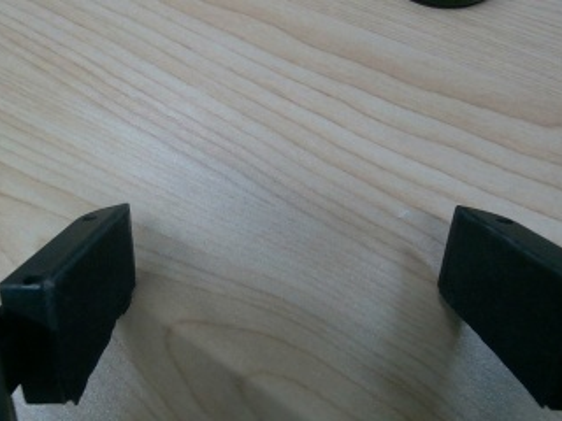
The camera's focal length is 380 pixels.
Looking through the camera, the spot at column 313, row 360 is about 9.5cm away.
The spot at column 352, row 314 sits 10.0cm from the camera.
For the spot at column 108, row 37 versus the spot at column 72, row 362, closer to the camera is the spot at column 72, row 362.
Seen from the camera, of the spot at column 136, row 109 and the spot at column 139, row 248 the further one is the spot at column 136, row 109.
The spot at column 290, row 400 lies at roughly 9.0cm from the camera.
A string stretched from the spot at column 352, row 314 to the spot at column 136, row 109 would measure 9.5cm.
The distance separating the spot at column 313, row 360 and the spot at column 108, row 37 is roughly 13.7cm.
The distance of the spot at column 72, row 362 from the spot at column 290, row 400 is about 5.0cm.
